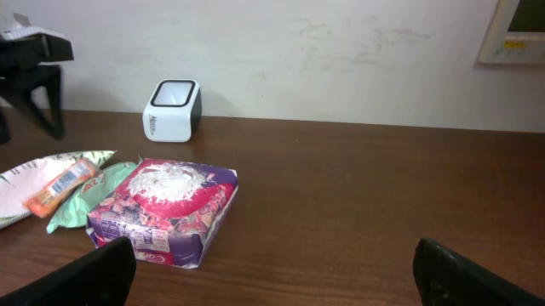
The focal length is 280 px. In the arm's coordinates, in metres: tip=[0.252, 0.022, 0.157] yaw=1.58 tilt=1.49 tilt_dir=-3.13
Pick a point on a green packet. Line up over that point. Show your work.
Green packet: pixel (94, 190)
Going straight down, the gripper lands: below the image
Offset right in the image ≈ -0.214 m
Offset up in the image ≈ 0.198 m
Image right, in the arm's axes = (cos(yaw), sin(yaw)) = (cos(1.58), sin(1.58)) = (-0.009, 1.000)
Image up, in the arm's axes = (-sin(yaw), cos(yaw)) = (-1.000, -0.009)
Move = offset right · image right + offset up · image up = -0.214 · (-0.009, 1.000) + 0.198 · (-1.000, -0.009) = (-0.196, -0.216) m
Goal = tip + move = (0.252, 0.022) + (-0.196, -0.216) = (0.056, -0.194) m
Length of the move = √((-0.196)² + (-0.216)²) = 0.292 m
Lined up before moving (within 0.02 m)? 0.292 ≥ 0.02, so no
